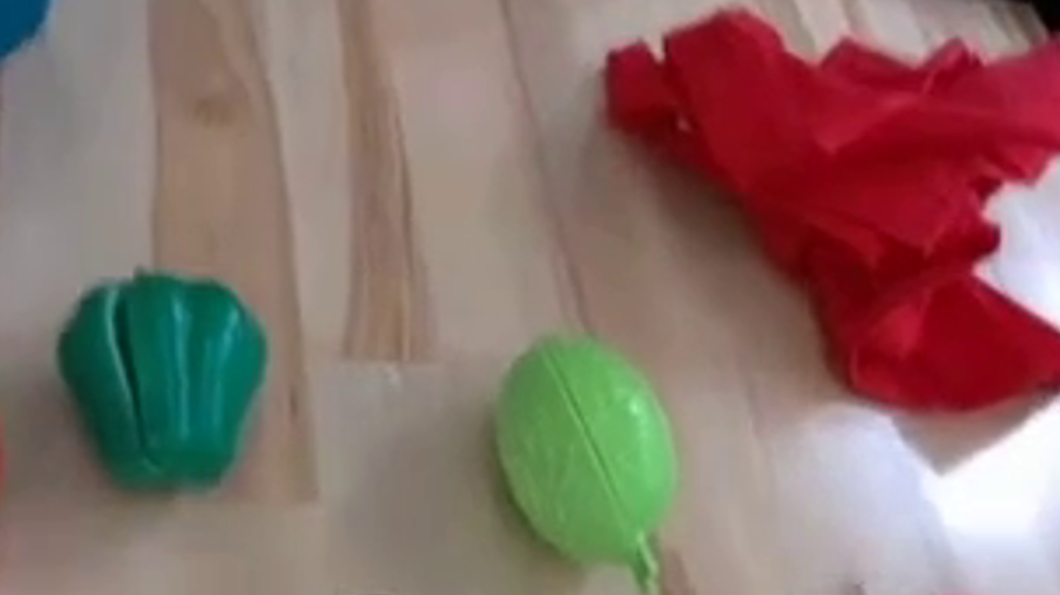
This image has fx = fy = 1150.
**If the dark green toy pepper near x=162, y=341 were picked up and set down at the red cloth near x=862, y=145, which way would it have moved across the image: left or right?**
Right.

**From what you can see, is the dark green toy pepper near x=162, y=341 narrow enough to fit between fingers opened to 0.07 metres? Return a boolean.**
True

**Direction in the image for moving the red cloth near x=862, y=145 to the dark green toy pepper near x=162, y=341? Answer up or down.**
Down.

